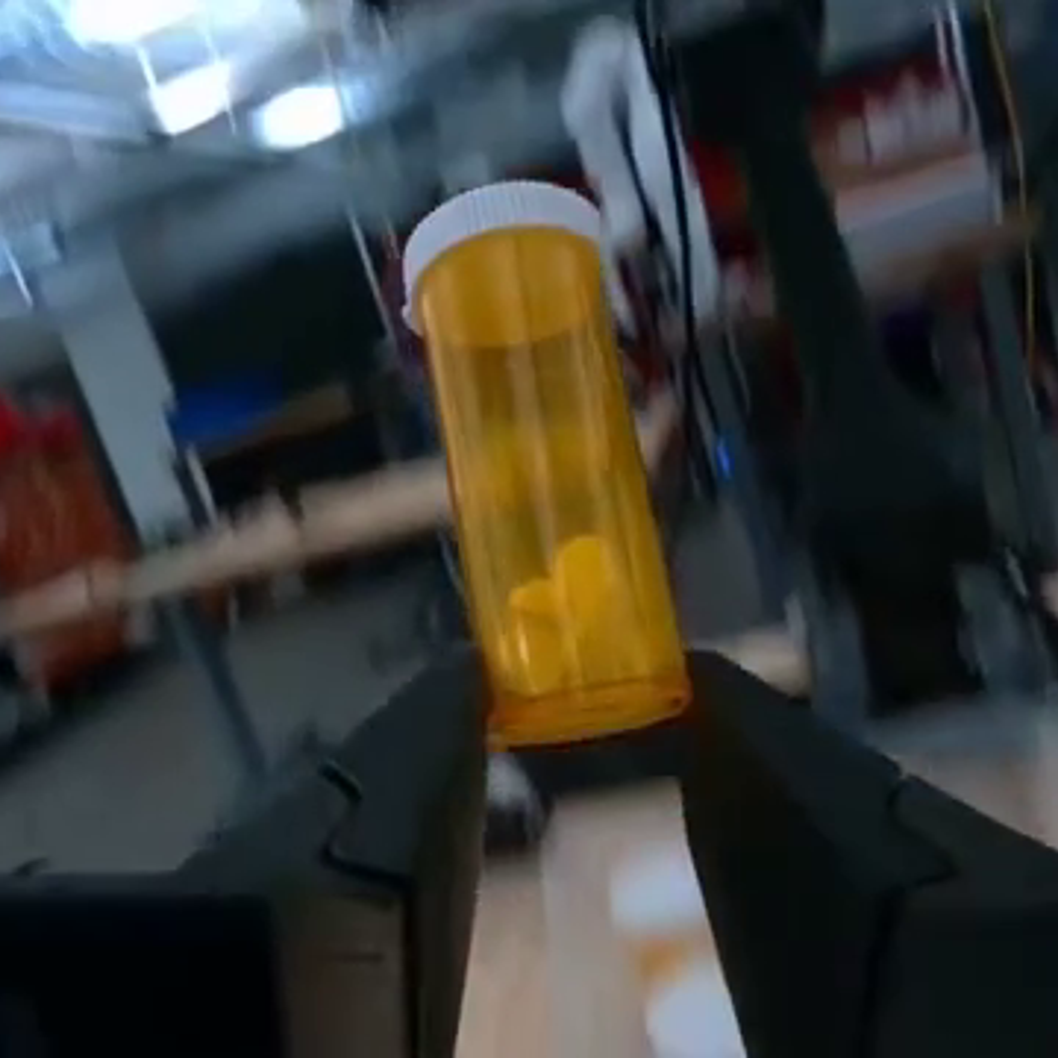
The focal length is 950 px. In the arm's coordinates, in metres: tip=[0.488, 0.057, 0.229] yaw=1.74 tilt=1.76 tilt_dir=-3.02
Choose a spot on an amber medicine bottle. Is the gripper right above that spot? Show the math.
Amber medicine bottle: pixel (542, 474)
Going straight down, the gripper lands at: (600, 702)
Offset right in the picture ≈ 0.001 m
Offset up in the picture ≈ -0.002 m
Picture right, in the arm's axes = (cos(yaw), sin(yaw)) = (cos(1.74), sin(1.74)) = (-0.168, 0.986)
Picture up, in the arm's axes = (-sin(yaw), cos(yaw)) = (-0.986, -0.168)
Move = offset right * picture right + offset up * picture up = 0.001 * (-0.168, 0.986) + (-0.002) * (-0.986, -0.168) = (0.002, 0.001) m
New position = tip + move = (0.488, 0.057) + (0.002, 0.001) = (0.490, 0.058) m
Distance to move = sqrt(0.002^2 + 0.001^2) = 0.002 m
Lined up (within 0.02 m)? 0.002 < 0.02, so yes
